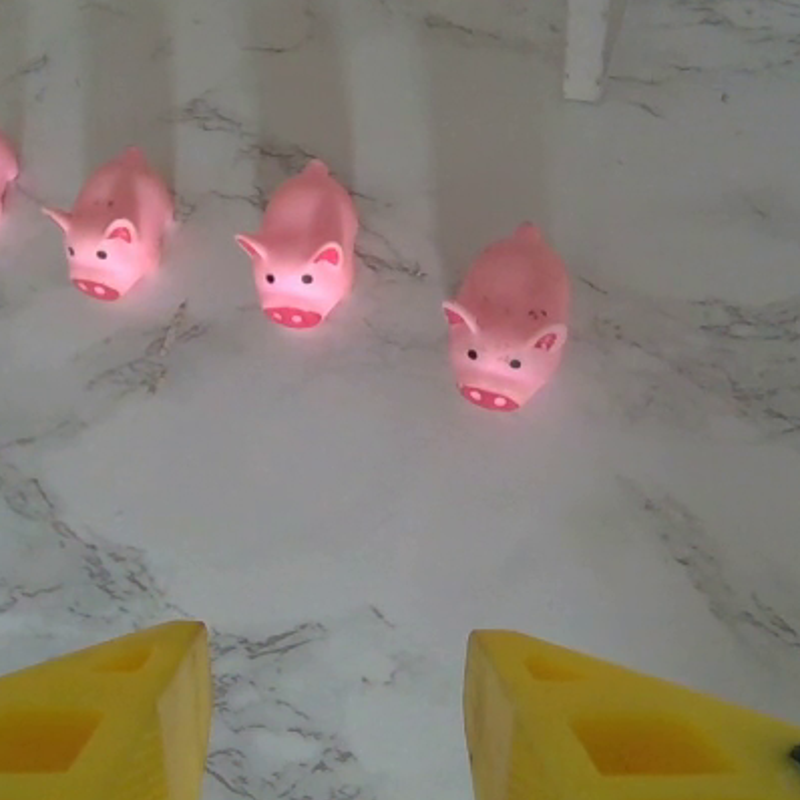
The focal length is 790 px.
Input: Robot, how far forward along the gripper's pointing direction is the pink toy at (507, 314) from your fingertips?
Output: about 12.4 cm
Input: Robot, how far forward along the gripper's pointing direction is the pink pig at (302, 246) from your fingertips?
Output: about 15.4 cm
Input: Check whether the end effector's approach axis comes within 3 cm of the pink pig at (302, 246).
Output: yep
Input: Side offset from my fingertips to the pink toy at (507, 314)?
Output: 4.3 cm right
